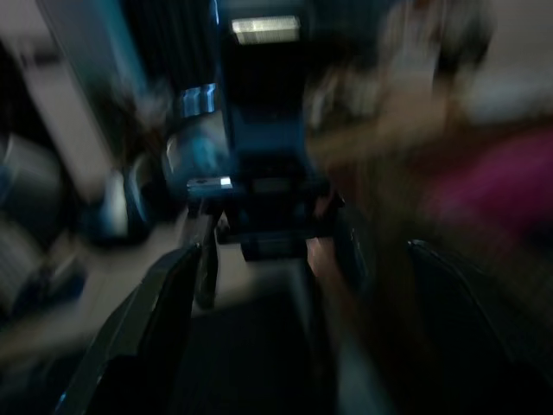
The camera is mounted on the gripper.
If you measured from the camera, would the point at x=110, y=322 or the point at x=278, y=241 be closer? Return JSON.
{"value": "point at x=110, y=322"}
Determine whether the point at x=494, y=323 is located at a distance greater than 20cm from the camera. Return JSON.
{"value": false}
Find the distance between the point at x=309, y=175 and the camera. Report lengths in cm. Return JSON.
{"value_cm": 18.9}
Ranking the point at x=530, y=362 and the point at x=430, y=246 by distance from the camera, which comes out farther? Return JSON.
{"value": "point at x=430, y=246"}
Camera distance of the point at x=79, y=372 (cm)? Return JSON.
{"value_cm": 6.3}
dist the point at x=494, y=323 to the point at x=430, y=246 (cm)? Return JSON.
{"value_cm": 3.2}
